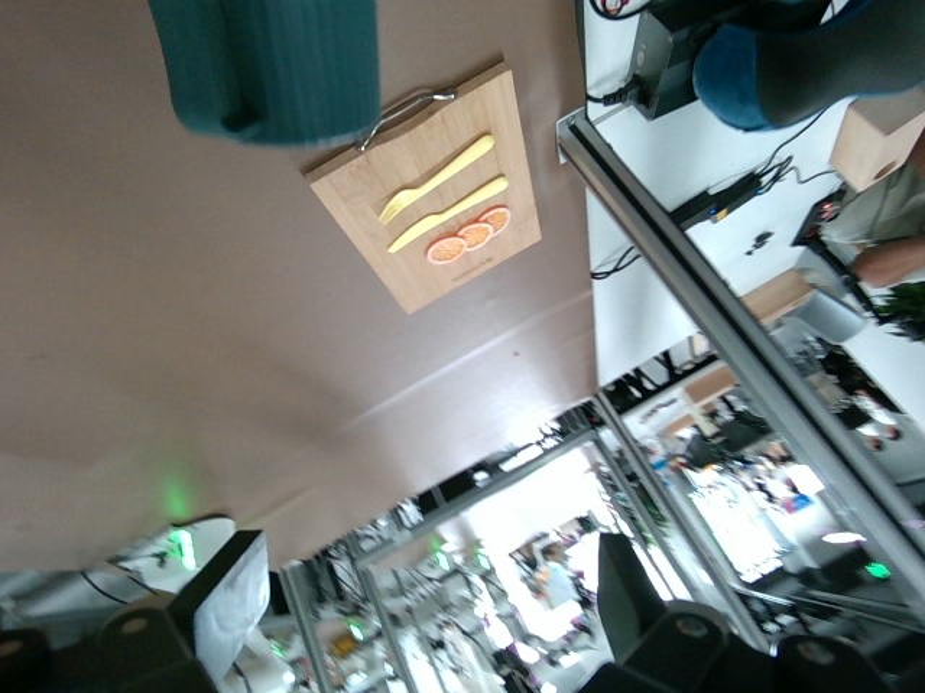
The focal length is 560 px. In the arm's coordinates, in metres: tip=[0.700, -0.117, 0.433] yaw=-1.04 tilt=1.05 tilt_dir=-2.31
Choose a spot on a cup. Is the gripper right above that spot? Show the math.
Cup: pixel (268, 65)
Where the gripper would land: above the picture
Error right in the picture ≈ 0.023 m
Error up in the picture ≈ 0.041 m (measured in the arm's xy plane; from this camera angle, the point appears below the landing spot)
Picture right, in the arm's axes = (cos(yaw), sin(yaw)) = (cos(-1.04), sin(-1.04)) = (0.506, -0.862)
Picture up, in the arm's axes = (-sin(yaw), cos(yaw)) = (0.862, 0.506)
Move = error right × picture right + error up × picture up = 0.023 × (0.506, -0.862) + 0.041 × (0.862, 0.506) = (0.047, 0.001) m
Goal = tip + move = (0.700, -0.117) + (0.047, 0.001) = (0.747, -0.116) m
Length of the move = √(0.047² + 0.001²) = 0.047 m
Lined up (within 0.02 m)? 0.047 ≥ 0.02, so no
